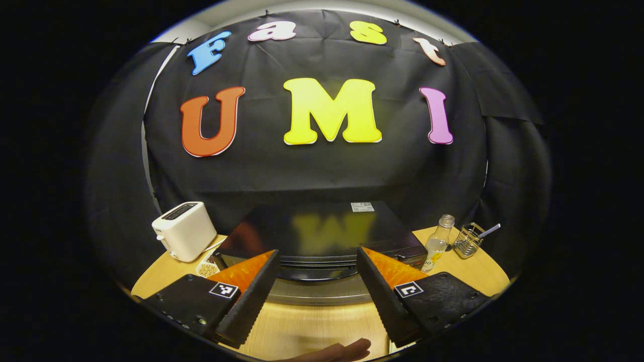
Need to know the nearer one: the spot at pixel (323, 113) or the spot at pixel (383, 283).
the spot at pixel (383, 283)
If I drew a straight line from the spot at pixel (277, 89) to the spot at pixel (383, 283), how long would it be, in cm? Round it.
around 59 cm
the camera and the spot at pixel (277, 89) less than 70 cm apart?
yes
